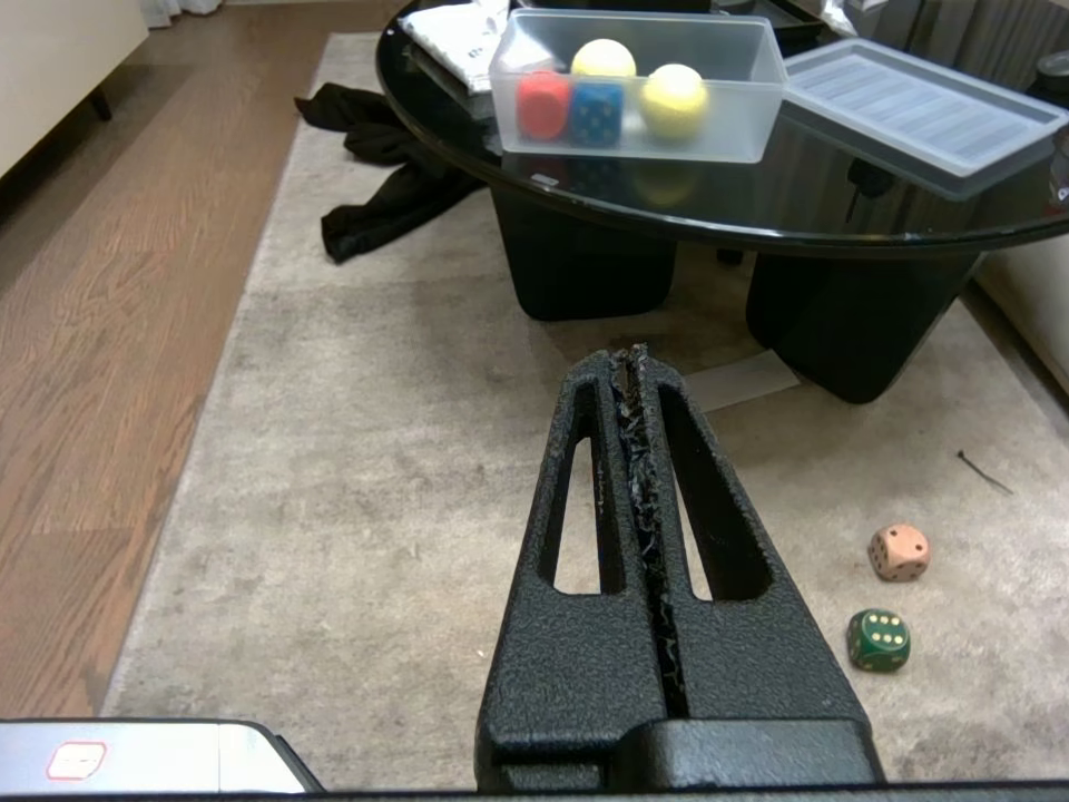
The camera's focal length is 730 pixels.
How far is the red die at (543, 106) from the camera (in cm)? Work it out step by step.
Actual span ≈ 6.1 cm
Edge pixels: (543, 70), (543, 142)
Span in the image = 142 - 70 = 72 px
Depth = focal length * actual span / span in the image = 730 * 6.1 / 72 = 61.8 cm
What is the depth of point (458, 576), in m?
0.823
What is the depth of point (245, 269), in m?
1.253
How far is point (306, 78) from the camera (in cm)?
184.4
